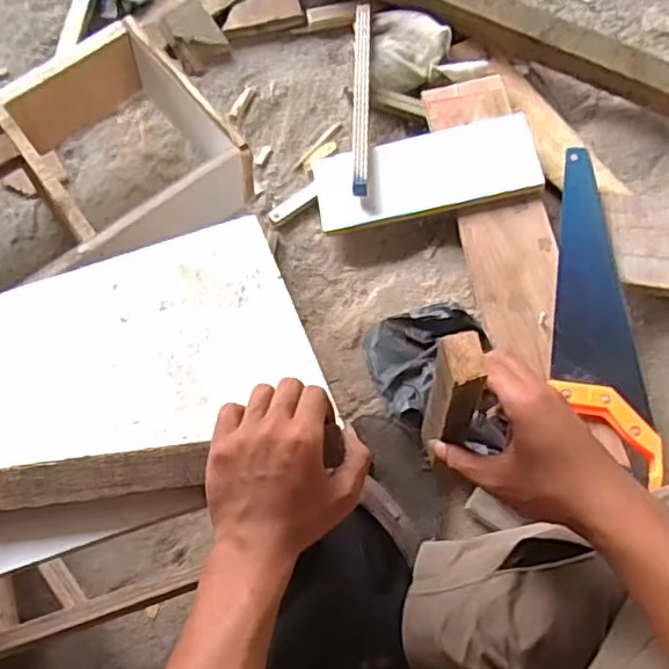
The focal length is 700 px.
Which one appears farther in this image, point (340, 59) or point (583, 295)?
point (340, 59)

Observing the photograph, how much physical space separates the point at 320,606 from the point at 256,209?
1.660ft

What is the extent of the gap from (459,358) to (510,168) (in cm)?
51.7

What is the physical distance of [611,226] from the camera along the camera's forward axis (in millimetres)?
872

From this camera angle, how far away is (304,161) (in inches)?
37.06

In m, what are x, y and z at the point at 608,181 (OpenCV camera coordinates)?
(0.330, -0.184, 0.912)

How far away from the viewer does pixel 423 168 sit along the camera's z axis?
897 millimetres

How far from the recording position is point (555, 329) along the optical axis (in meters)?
0.811

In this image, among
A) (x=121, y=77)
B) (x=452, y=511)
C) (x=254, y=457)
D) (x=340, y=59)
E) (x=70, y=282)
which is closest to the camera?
(x=254, y=457)

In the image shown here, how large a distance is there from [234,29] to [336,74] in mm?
159

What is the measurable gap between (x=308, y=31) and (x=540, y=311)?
516 millimetres

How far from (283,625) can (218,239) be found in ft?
1.178

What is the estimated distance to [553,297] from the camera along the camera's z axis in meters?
0.827

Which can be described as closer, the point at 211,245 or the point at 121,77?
the point at 211,245

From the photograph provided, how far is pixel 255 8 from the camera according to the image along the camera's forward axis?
39.64 inches

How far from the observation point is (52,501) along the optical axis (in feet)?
1.524

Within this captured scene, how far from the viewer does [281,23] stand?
1012 mm

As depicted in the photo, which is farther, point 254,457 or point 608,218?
point 608,218

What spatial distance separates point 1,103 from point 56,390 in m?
0.405

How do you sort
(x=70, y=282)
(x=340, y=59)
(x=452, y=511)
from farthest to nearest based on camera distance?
(x=340, y=59) > (x=452, y=511) > (x=70, y=282)

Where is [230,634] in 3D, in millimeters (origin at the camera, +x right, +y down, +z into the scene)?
(-61, 174, 389)

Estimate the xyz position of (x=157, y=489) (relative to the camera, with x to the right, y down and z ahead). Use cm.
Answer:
(-12.6, 11.0, 47.6)

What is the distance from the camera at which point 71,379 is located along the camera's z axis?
529 mm
